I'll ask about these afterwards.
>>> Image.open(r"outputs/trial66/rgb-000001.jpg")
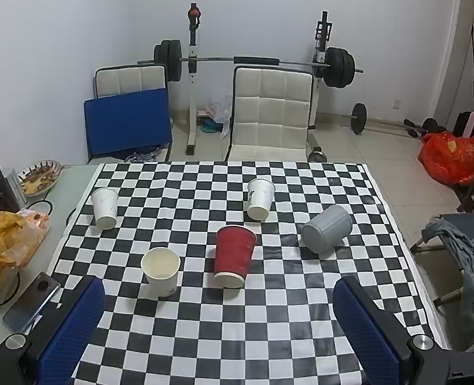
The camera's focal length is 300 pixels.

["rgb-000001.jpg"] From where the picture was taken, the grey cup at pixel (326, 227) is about 0.671 metres away.
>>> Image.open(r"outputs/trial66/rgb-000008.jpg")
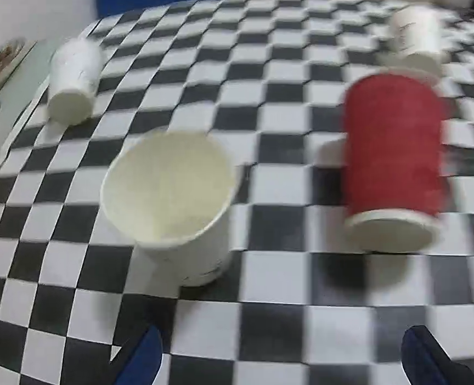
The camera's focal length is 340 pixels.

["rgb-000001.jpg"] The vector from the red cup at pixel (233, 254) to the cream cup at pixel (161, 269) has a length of 0.152 metres.
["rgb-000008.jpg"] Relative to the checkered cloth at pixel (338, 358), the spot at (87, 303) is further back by 0.045 metres.
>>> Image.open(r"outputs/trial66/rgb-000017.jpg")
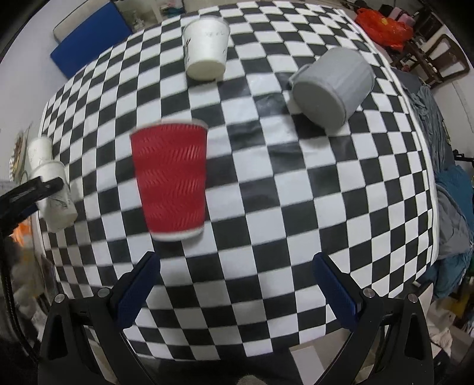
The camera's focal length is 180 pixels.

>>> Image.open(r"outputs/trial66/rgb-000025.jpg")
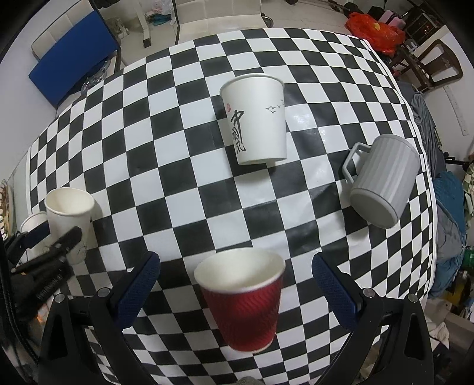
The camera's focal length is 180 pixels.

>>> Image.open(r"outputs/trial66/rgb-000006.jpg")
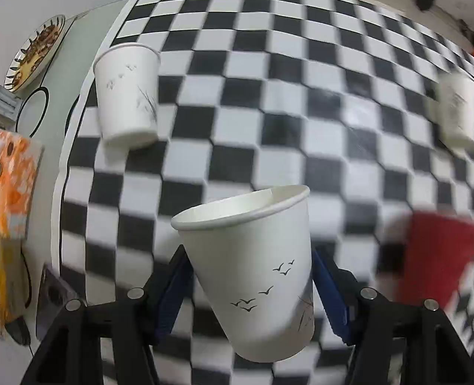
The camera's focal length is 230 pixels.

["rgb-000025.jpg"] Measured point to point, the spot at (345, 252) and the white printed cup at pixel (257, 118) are 0.219 metres apart.
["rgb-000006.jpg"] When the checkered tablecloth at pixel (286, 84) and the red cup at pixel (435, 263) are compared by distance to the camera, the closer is the red cup.
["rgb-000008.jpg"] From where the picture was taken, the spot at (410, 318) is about 0.200 metres away.
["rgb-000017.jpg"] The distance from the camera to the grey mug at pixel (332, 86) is 0.150 metres.
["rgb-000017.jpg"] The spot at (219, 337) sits 0.228 metres from the camera.
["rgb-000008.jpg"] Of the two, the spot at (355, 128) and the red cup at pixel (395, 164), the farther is the spot at (355, 128).
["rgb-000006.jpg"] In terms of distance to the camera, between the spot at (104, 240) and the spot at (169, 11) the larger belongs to the spot at (169, 11).
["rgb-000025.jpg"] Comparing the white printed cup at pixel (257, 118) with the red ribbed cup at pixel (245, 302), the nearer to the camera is the red ribbed cup.
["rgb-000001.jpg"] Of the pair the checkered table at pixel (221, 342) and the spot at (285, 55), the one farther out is the spot at (285, 55).
